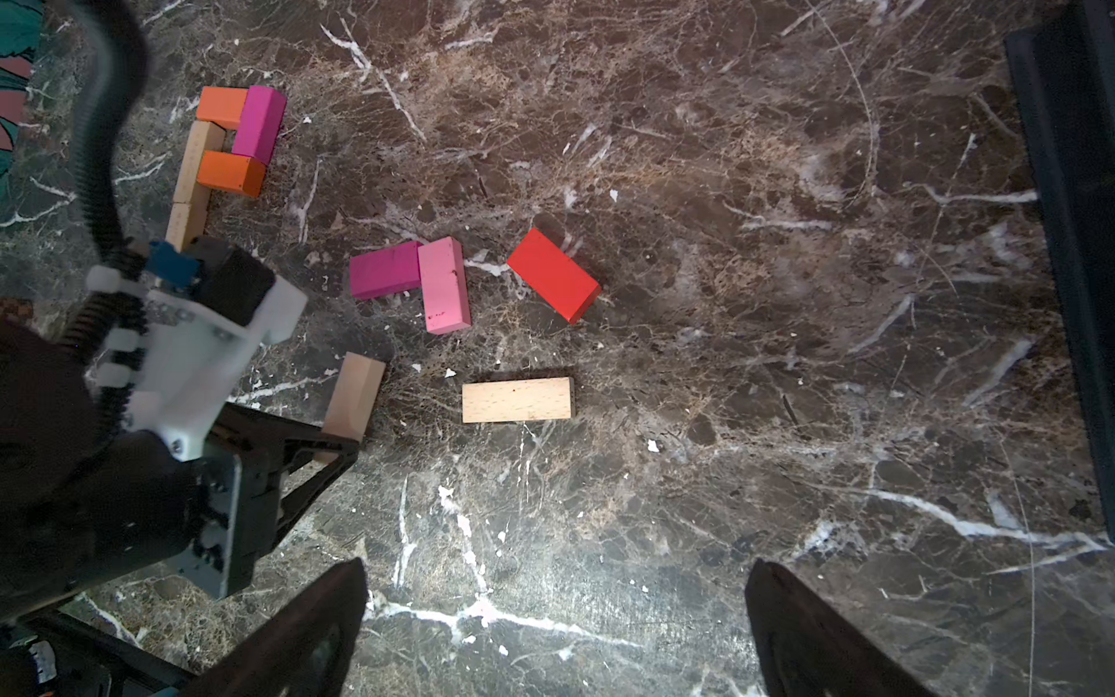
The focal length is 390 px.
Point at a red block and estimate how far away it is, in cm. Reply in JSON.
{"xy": [553, 274], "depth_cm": 25.8}
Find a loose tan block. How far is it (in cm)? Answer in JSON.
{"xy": [518, 399], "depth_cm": 25.5}
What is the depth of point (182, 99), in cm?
39.9
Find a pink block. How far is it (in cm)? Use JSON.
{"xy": [445, 283], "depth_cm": 27.8}
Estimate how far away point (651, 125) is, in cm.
26.5
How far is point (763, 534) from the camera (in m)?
0.223
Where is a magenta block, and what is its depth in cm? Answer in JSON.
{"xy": [384, 268], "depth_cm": 29.3}
